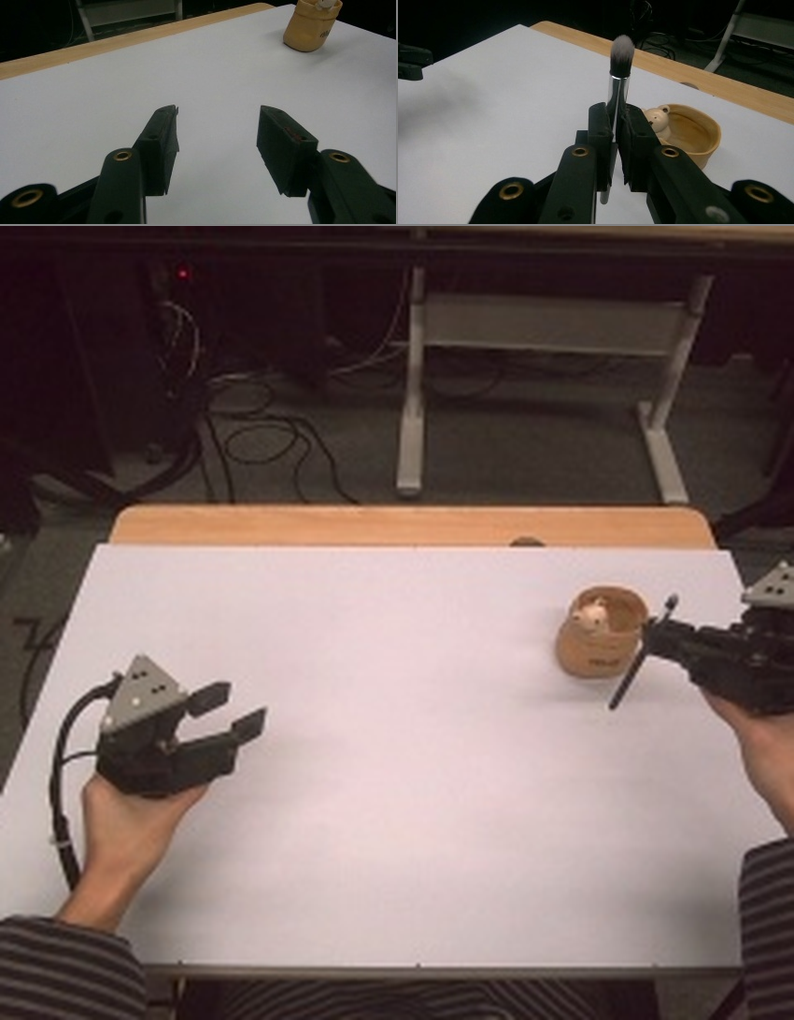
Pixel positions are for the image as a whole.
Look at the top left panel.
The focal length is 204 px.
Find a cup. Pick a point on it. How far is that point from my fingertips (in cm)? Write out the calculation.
Where the fingertips would meet: at (215, 125), depth ≈ 11.4 cm
Cup: at (312, 25), depth ≈ 34.8 cm
Ahead = object depth - fingertip depth = 34.8 - 11.4 = 23.4 cm
Right of the fingertips ≈ 18.7 cm
Down from the fingertips ≈ -15.7 cm
Distance = √(ahead² + right² + down²) = √(23.4² + 18.7² + (-15.7)²) = 33.8 cm
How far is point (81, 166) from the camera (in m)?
0.20
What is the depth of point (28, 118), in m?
0.24
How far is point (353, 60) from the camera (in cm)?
37.0
